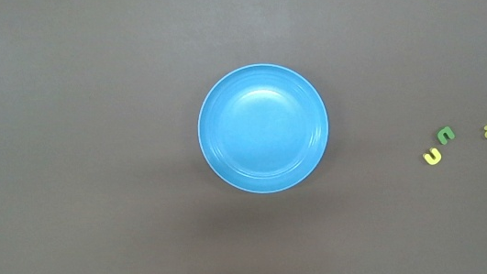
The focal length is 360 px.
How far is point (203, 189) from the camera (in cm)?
58.5
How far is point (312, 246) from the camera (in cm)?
61.4
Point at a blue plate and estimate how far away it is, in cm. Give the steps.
Pixel: (262, 118)
Edges: (198, 128), (327, 128)
Apparent size = 327 - 198 = 129 px
True size ≈ 19.6 cm
Depth = focal length · true size / apparent size = 360 · 19.6 / 129 = 54.7 cm
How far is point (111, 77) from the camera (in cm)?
53.9
